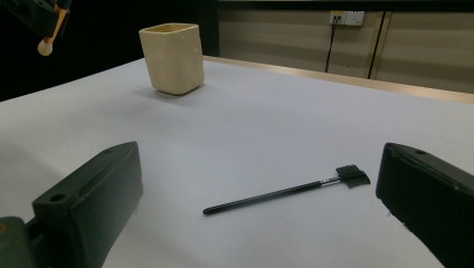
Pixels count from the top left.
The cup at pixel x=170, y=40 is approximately 9.8 centimetres in width.
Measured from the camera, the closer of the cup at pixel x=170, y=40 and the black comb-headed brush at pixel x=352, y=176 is the black comb-headed brush.
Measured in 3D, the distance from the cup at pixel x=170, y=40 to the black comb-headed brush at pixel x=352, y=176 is 32.5 centimetres.
